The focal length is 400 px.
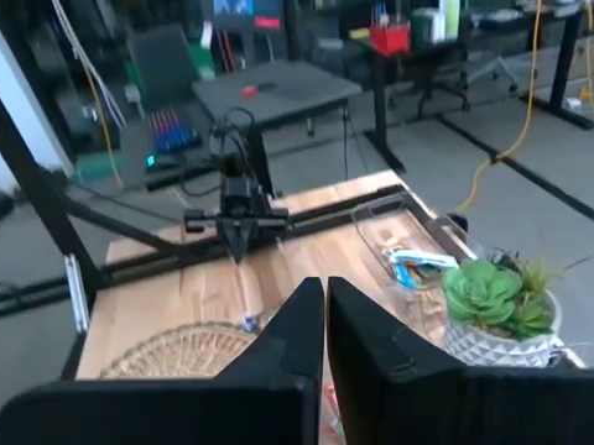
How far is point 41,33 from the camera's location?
3.249 metres

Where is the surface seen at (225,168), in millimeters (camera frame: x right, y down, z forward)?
(-128, -97, 716)

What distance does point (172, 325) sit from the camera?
0.761m

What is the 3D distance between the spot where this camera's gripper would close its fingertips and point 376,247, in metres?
0.756

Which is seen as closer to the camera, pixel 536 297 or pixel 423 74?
pixel 536 297

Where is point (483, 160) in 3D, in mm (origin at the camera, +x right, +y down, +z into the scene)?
(1249, -419, 2704)

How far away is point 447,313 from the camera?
54.8 cm

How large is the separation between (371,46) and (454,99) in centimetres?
143.7

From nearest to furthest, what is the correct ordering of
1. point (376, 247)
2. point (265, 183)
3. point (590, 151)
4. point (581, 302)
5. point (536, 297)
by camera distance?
point (536, 297), point (376, 247), point (265, 183), point (581, 302), point (590, 151)

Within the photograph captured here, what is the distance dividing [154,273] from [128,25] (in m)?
3.165

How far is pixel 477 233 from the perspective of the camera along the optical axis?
213.2 centimetres

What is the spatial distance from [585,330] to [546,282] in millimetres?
1367

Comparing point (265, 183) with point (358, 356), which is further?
point (265, 183)

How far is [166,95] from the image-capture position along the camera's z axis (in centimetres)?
310.6

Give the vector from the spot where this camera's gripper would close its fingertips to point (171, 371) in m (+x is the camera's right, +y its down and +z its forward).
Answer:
(-0.221, 0.234, 0.562)

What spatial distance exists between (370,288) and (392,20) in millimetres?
2087

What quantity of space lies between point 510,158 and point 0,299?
2793mm

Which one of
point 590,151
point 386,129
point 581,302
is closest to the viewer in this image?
point 581,302

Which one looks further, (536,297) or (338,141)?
(338,141)

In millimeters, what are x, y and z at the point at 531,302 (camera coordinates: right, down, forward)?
(286, 97, 491)

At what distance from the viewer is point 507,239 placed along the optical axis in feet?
6.726

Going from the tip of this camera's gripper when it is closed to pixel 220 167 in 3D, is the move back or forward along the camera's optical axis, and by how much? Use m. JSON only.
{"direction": "forward", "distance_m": 0.609}

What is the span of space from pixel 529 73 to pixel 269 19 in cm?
335.6

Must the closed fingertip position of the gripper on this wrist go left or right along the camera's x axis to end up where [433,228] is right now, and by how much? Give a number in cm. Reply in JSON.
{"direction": "right", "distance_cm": 27.7}

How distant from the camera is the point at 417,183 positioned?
2.603m

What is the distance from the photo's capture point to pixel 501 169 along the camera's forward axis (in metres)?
2.570

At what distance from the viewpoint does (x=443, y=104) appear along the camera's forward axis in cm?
351.6
